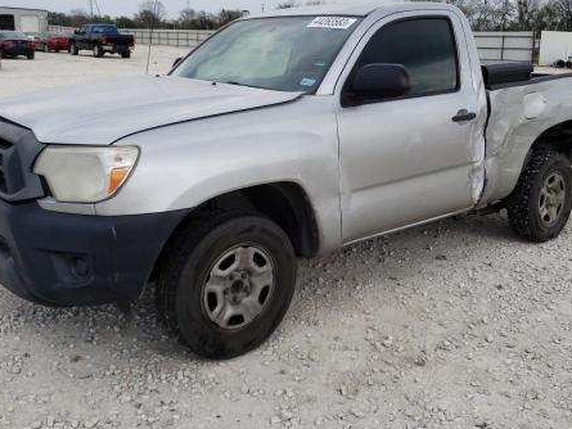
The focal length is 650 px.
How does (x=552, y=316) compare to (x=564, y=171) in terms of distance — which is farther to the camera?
(x=564, y=171)

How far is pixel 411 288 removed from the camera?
169 inches

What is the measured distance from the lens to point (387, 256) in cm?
481

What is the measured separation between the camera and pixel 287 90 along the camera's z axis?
3.60m

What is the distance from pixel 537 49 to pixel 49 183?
35.9m

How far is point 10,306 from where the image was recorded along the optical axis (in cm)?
398

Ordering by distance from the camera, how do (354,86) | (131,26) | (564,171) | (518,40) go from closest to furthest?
(354,86)
(564,171)
(518,40)
(131,26)

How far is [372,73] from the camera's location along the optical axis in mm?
3410

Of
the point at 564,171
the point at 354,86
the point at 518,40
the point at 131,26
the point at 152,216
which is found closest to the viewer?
the point at 152,216

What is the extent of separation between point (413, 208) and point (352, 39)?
1.10m

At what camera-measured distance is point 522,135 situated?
182 inches

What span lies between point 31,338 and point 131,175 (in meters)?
1.33

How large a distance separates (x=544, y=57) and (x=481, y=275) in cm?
3419

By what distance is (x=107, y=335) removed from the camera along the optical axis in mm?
3653

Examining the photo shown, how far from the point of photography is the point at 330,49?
369cm

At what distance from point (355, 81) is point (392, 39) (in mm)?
620

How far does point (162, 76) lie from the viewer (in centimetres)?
443

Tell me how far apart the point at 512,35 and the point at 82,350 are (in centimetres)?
3453

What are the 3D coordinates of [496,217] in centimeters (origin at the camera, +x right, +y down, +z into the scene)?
(193, 3, 581)

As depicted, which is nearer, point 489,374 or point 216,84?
point 489,374

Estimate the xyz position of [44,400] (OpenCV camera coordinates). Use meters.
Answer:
(-1.11, 0.85, 3.09)

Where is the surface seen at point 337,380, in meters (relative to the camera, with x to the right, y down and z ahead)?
(0.26, 0.83, 3.24)

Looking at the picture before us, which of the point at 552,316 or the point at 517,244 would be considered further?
the point at 517,244
